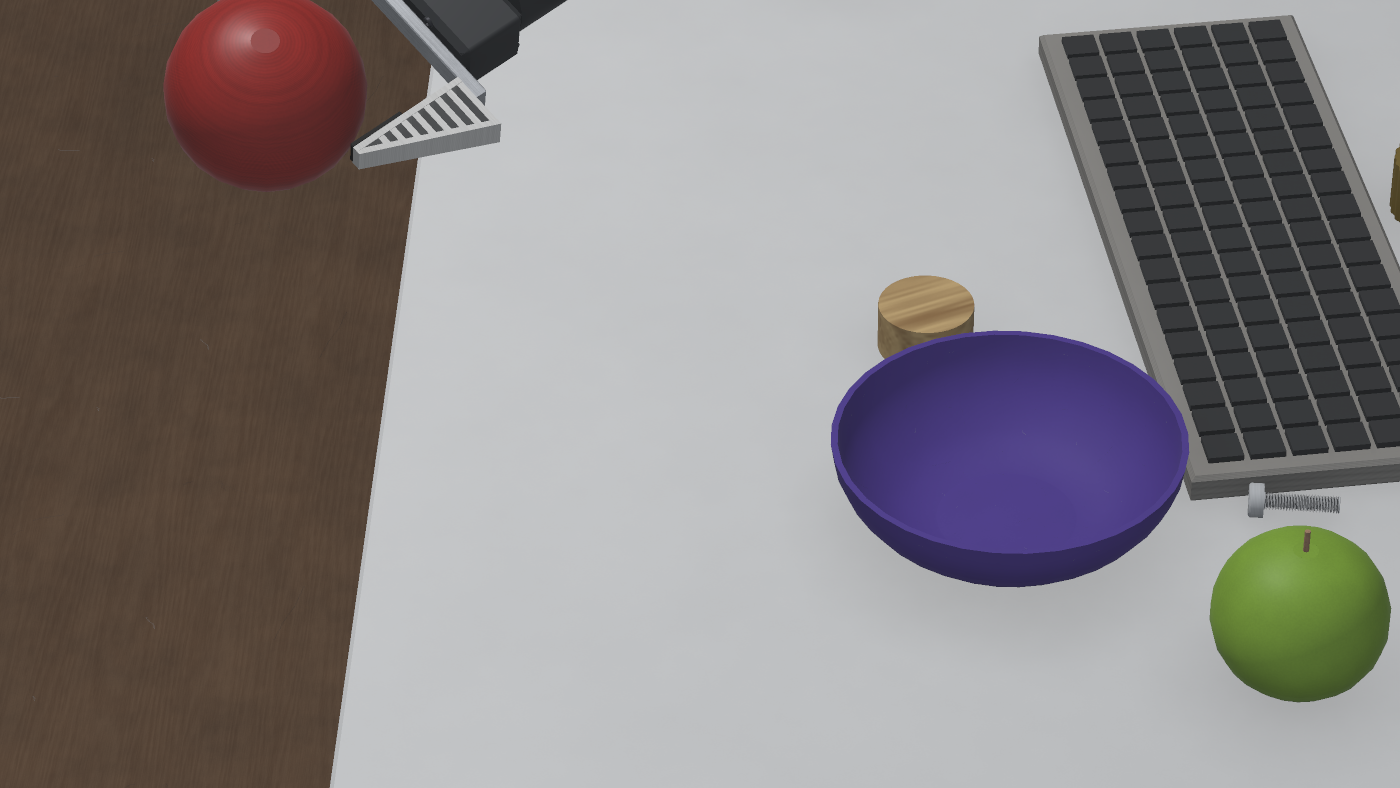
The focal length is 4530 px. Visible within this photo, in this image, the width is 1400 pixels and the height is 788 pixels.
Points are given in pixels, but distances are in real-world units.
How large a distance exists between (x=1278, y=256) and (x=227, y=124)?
539 millimetres

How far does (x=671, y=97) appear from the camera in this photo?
2.25 metres

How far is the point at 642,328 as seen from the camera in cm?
210.1

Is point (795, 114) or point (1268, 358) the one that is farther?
point (795, 114)

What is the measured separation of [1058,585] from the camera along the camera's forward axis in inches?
76.88

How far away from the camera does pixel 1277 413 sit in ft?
6.63

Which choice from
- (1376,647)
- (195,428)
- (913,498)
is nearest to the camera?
(1376,647)

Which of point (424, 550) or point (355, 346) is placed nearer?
point (424, 550)

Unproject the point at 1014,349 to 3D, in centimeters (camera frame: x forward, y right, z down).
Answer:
(201.8, 14.0, -2.0)

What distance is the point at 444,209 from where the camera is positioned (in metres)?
2.18

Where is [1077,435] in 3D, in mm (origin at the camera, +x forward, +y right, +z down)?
(2012, 168, 18)

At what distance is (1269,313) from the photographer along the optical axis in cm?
207.6

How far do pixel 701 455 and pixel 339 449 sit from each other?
3.653ft

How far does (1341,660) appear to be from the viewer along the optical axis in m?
1.85

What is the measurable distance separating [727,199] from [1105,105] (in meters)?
0.19

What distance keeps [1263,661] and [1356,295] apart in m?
0.29

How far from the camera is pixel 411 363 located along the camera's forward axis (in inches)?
81.94
